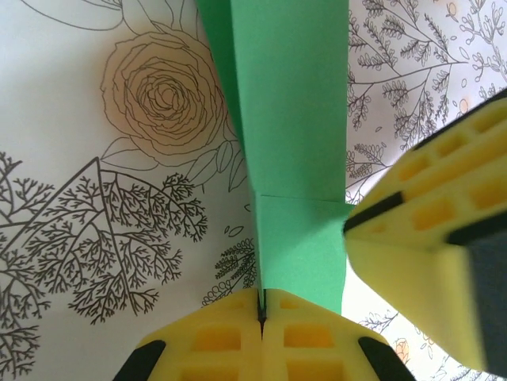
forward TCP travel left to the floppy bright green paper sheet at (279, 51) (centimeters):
5
